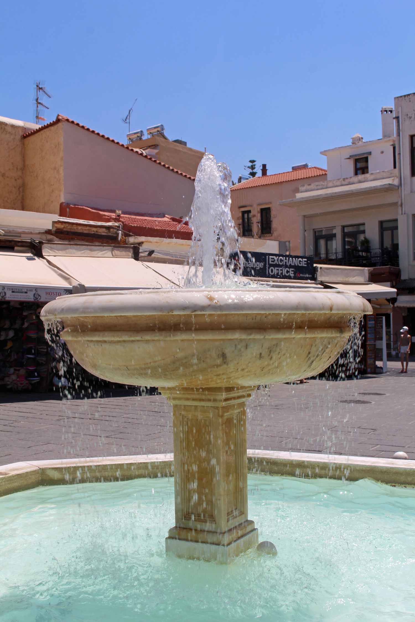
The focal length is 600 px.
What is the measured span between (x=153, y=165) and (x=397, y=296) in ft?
45.6

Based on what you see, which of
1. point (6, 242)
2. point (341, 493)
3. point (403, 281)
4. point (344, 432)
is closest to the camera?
point (341, 493)

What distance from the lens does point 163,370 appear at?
2428 millimetres

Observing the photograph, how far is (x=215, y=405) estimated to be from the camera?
2.77 m

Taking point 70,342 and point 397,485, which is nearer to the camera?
point 70,342

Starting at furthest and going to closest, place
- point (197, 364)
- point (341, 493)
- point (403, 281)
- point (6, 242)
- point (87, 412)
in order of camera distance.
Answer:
1. point (403, 281)
2. point (6, 242)
3. point (87, 412)
4. point (341, 493)
5. point (197, 364)

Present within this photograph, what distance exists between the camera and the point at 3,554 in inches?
121

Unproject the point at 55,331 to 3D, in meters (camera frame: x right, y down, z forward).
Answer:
(-0.75, 0.10, 2.99)

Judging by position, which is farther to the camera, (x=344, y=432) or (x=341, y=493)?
(x=344, y=432)

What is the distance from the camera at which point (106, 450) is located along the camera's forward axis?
5980 millimetres

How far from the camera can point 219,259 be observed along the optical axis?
42.4 ft

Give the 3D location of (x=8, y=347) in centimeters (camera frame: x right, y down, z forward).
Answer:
(-389, 72, 1180)

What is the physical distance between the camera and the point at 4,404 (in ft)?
32.8

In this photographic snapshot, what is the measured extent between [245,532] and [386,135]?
3240cm

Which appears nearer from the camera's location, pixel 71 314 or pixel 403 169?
pixel 71 314

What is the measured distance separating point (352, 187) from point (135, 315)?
96.2 feet

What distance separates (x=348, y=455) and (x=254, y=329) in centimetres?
299

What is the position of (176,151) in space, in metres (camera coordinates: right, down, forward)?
(-1.17, -6.10, 23.03)

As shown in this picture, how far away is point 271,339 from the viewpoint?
7.80ft

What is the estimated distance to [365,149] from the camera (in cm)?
3156

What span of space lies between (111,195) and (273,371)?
1592cm

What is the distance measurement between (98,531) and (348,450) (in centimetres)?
308

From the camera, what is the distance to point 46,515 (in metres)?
3.76
